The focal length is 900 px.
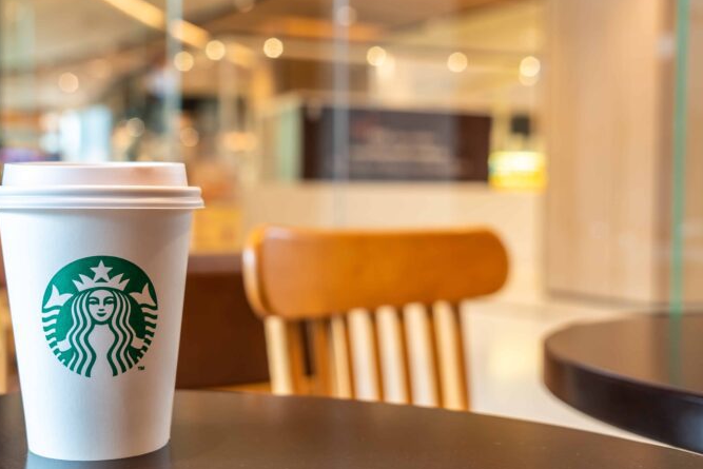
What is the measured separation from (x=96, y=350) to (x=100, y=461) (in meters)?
0.06

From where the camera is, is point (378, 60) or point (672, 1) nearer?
point (672, 1)

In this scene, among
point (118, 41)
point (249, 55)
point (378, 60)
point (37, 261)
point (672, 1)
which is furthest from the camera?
point (378, 60)

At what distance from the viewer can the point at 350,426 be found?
61 cm

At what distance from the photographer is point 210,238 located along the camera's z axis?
4900 mm

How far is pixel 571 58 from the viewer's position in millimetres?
5427

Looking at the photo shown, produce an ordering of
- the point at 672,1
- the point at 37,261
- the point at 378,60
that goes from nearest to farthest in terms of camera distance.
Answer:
the point at 37,261 → the point at 672,1 → the point at 378,60

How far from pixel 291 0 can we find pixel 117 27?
86.7 inches

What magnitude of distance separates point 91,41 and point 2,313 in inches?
149

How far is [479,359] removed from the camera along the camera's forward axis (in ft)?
13.8

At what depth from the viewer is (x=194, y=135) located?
6170 millimetres

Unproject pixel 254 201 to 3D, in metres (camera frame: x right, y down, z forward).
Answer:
(-0.71, -0.24, 6.59)

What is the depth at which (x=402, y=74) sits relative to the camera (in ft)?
29.9

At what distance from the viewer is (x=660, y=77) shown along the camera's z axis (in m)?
4.85

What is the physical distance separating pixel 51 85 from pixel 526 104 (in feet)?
15.4

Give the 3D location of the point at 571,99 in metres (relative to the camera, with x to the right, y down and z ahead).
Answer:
(1.30, -0.80, 5.44)

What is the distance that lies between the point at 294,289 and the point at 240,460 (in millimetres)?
533

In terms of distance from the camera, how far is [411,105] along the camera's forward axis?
8185 millimetres

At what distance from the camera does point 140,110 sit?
544cm

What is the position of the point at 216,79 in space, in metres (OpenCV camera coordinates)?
(-1.08, -1.24, 7.19)

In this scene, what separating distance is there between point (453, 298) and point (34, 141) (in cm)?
494

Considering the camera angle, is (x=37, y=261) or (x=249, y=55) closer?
(x=37, y=261)

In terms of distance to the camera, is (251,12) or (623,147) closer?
(623,147)
